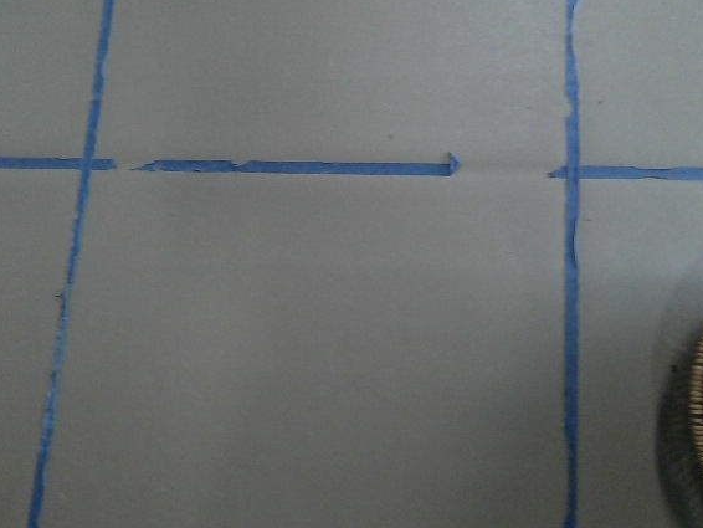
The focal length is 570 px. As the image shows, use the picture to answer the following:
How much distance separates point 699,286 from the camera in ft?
1.37

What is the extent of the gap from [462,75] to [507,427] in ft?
0.91

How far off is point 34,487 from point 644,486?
44.9 centimetres

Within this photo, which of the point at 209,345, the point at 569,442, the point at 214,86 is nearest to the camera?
the point at 569,442

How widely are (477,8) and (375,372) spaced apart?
1.008 feet

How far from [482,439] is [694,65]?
332 mm

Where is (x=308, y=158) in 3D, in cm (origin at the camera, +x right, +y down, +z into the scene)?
(-3.5, -8.5, 46.5)

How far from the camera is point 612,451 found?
40.3 cm

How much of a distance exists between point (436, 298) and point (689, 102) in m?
0.25

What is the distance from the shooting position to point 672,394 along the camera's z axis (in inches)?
15.97

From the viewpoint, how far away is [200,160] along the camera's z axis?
1.556ft

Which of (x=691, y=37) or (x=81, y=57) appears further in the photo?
(x=81, y=57)

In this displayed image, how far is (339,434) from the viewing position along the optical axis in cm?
42.4

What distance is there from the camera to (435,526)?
1.333 ft

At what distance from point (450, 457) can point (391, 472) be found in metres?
0.04

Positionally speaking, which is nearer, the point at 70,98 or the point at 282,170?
the point at 282,170

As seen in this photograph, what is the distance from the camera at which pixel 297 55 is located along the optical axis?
48.3cm

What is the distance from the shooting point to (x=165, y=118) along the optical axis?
1.589 feet

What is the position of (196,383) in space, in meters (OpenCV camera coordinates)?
(-0.119, 0.092, 0.441)

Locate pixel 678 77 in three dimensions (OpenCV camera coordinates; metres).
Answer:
(0.255, -0.145, 0.447)

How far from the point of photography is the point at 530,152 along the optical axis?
0.45 meters

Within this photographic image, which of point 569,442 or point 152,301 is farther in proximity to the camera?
point 152,301

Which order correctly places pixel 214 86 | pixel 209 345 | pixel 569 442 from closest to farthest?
pixel 569 442 < pixel 209 345 < pixel 214 86
